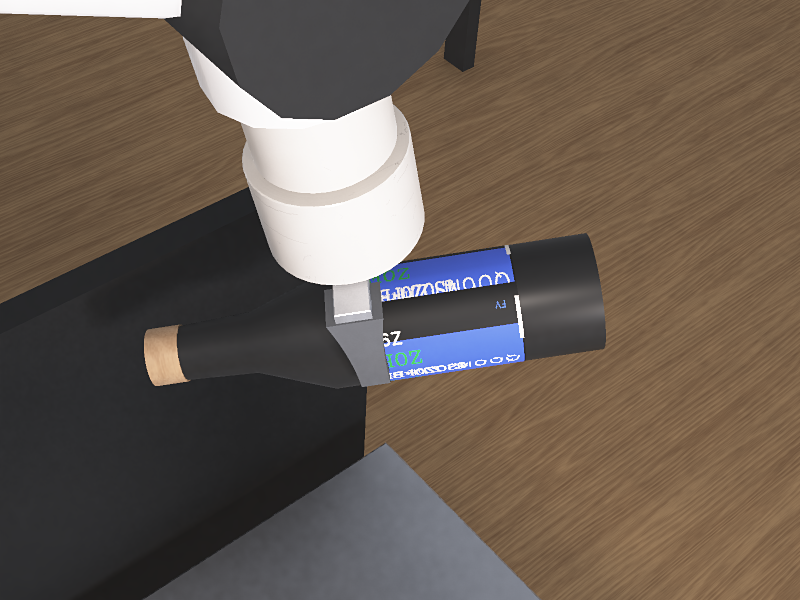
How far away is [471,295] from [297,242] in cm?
10.6

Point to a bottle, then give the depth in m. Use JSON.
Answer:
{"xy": [419, 320], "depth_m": 0.551}

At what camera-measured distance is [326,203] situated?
0.462 metres

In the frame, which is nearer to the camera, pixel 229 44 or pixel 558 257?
pixel 229 44

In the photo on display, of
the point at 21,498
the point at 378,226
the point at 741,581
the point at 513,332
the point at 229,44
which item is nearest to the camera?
the point at 229,44

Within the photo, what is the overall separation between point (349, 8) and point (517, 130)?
1837 mm

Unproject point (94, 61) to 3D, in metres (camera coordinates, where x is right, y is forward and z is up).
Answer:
(-0.613, 2.262, 0.479)

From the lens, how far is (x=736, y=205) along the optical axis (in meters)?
2.053

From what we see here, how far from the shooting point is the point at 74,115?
84.24 inches

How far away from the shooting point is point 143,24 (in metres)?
2.361

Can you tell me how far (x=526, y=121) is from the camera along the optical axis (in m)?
2.196

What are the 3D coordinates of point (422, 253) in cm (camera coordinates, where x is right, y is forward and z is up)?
(3.8, 192.6, 7.9)

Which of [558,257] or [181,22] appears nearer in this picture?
[181,22]

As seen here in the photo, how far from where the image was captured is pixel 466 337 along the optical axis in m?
0.552

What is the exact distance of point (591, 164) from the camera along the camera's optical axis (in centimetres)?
211.4

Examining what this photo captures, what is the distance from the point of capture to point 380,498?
2.723 ft

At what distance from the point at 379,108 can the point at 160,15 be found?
0.376 feet

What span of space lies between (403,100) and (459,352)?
1.718 metres
